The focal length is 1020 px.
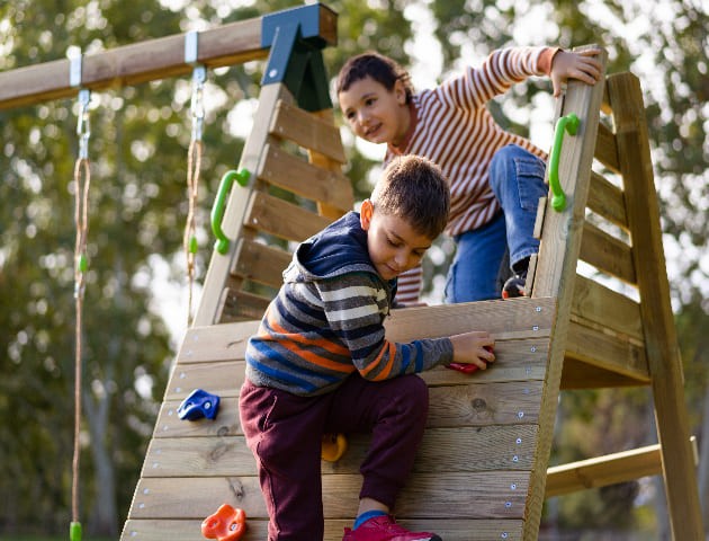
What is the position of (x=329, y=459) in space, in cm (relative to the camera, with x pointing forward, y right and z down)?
(314, -8, 58)

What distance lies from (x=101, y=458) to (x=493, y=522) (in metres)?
20.9

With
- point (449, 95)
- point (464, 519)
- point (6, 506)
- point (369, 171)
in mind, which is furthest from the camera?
point (6, 506)

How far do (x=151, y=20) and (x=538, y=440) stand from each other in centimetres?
1804

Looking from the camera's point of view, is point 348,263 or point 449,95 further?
point 449,95

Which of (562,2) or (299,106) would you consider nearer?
(299,106)

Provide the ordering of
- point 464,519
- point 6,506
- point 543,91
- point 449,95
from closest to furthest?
point 464,519 → point 449,95 → point 543,91 → point 6,506

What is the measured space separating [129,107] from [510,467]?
20773mm

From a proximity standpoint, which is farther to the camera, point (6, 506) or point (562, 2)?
point (6, 506)

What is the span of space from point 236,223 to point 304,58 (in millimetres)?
901

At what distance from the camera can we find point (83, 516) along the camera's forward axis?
2950cm

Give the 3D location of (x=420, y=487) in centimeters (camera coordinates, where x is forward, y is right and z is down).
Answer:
(293, 19, 62)

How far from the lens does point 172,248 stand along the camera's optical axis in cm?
2425

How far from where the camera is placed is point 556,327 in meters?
3.00

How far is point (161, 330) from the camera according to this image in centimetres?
2547

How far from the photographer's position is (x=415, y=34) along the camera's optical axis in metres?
18.5

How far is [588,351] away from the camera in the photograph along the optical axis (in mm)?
3324

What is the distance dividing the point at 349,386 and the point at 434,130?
144cm

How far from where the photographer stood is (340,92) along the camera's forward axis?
13.1 feet

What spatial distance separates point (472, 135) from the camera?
4.08 m

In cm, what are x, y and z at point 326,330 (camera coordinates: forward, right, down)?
(292, -8, 17)

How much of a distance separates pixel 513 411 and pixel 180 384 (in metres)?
1.39

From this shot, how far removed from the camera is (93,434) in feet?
74.4
